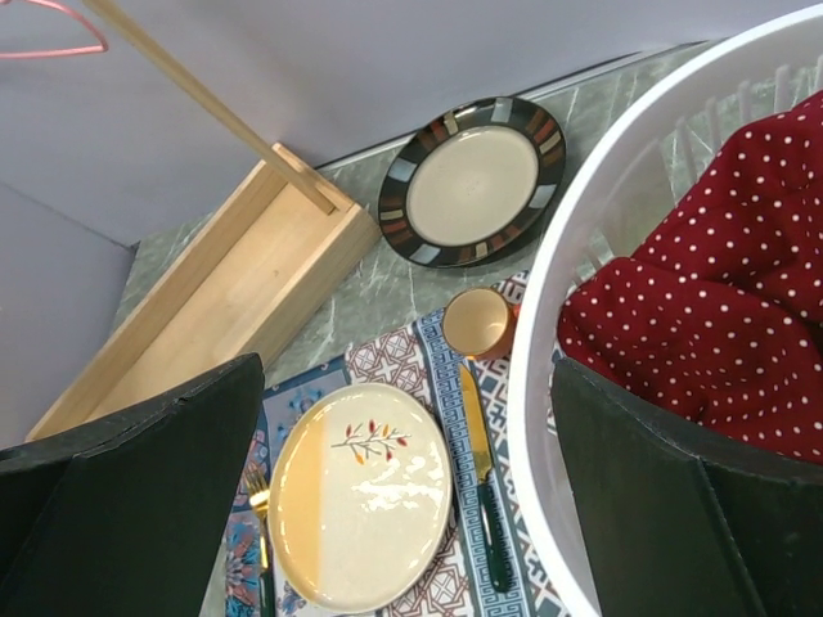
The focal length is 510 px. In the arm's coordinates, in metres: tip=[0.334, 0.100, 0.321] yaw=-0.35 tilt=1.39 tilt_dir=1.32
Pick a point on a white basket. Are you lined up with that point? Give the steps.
White basket: pixel (755, 73)
Where the gripper would land if lowered straight down: (611, 496)
Error right in the image ≈ 0.156 m
Error up in the image ≈ 0.232 m
Image right, in the arm's axes = (cos(yaw), sin(yaw)) = (cos(-0.35), sin(-0.35)) = (0.939, -0.343)
Image up, in the arm's axes = (-sin(yaw), cos(yaw)) = (0.343, 0.939)
Move = error right × image right + error up × image up = 0.156 × (0.939, -0.343) + 0.232 × (0.343, 0.939) = (0.226, 0.164) m
Target = tip + move = (0.334, 0.100) + (0.226, 0.164) = (0.560, 0.264) m
Distance to move = √(0.226² + 0.164²) = 0.279 m
Lined up (within 0.02 m)? 0.279 ≥ 0.02, so no
